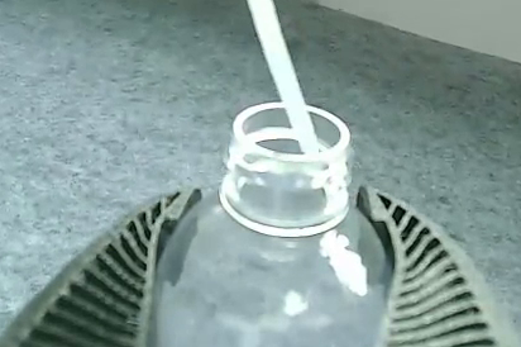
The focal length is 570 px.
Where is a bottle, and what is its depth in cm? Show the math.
Position in the image: (273, 271)
Edges: (165, 248), (382, 248)
Apparent size = 382 - 165 = 217 px
True size ≈ 4.0 cm
Distance = focal length × true size / apparent size = 570 × 4.0 / 217 = 10.5 cm
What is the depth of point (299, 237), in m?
0.10
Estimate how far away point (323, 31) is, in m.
0.48
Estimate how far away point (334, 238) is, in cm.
10.1
